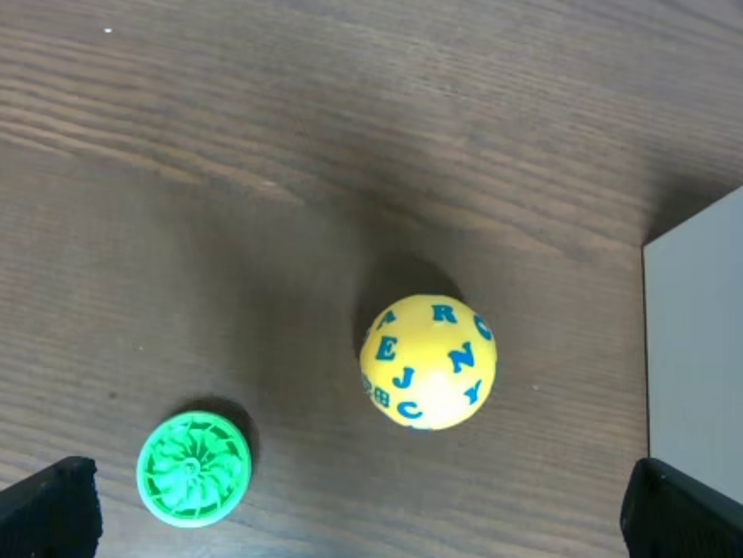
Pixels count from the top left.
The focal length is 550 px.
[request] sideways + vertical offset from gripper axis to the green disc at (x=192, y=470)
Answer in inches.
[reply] 2.9 in to the left, 4.4 in down
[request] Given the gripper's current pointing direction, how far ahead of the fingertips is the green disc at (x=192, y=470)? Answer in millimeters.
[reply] 122 mm
